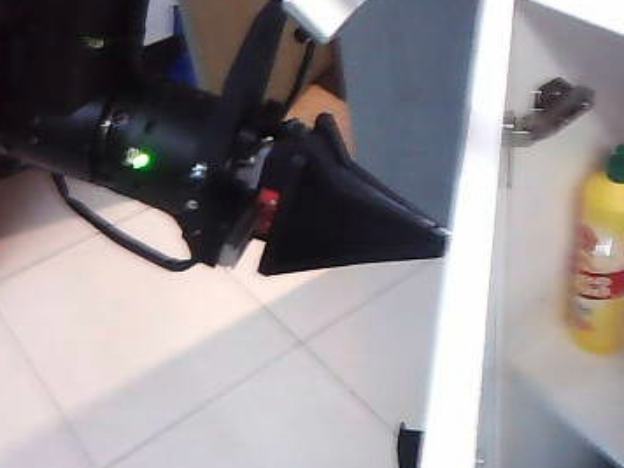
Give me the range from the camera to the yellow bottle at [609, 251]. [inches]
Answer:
27.4 in
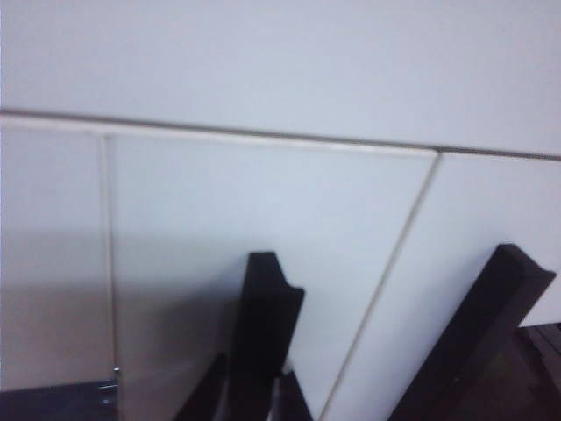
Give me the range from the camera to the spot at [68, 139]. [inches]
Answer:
2.9 in
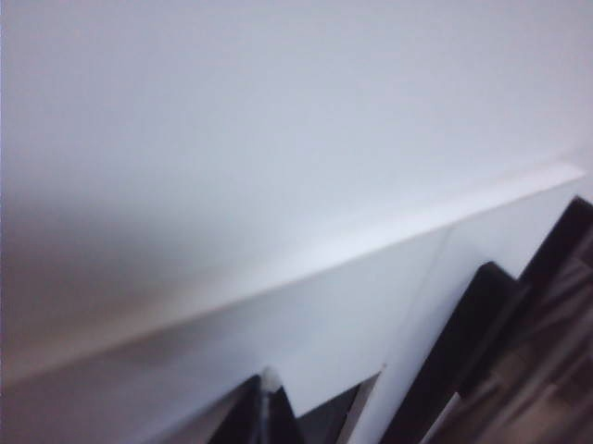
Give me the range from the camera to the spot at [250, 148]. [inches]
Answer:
2.7 in
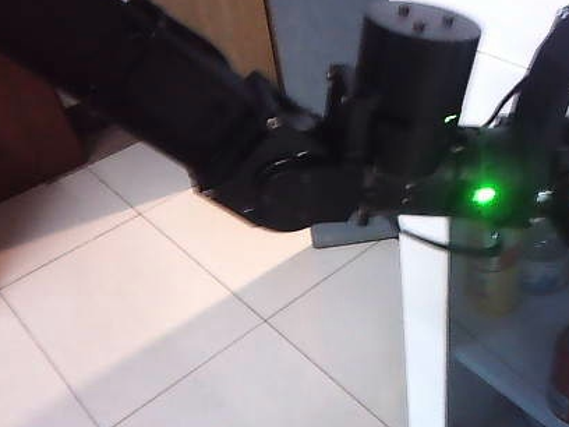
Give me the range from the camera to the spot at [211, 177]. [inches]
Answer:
13.2 in
